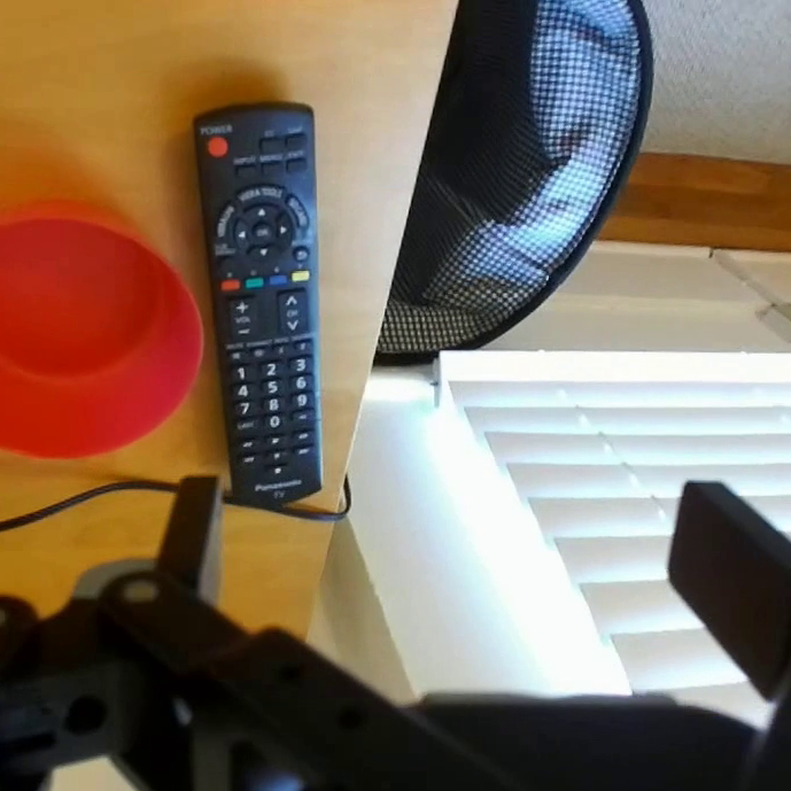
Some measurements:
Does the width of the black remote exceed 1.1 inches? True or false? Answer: True
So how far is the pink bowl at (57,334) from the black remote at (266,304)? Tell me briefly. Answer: Looks like 4.0 inches.
